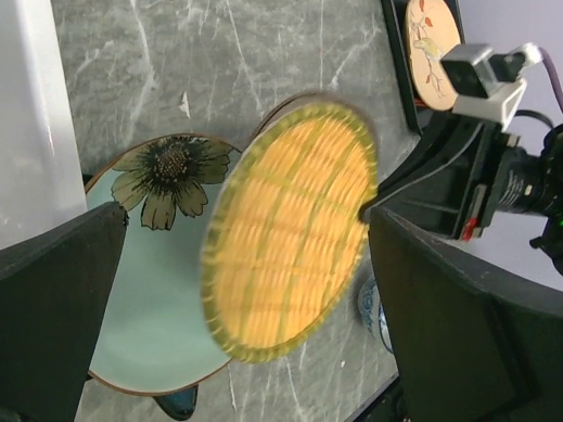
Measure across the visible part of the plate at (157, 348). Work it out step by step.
True span ≈ 19.1 cm
Edges: (152, 395), (164, 137)
Span in the image = √((164 - 152)² + (395 - 137)²) = 258 px
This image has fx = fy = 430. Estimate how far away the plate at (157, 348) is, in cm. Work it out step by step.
Depth = focal length × true span / span in the image = 430 × 19.1 / 258 = 31.8 cm
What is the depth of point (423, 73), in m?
0.703
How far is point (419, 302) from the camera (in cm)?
10.0
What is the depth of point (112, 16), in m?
0.356
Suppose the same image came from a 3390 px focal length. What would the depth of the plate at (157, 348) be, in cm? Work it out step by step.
Depth = focal length × true span / span in the image = 3390 × 19.1 / 258 = 251.0 cm
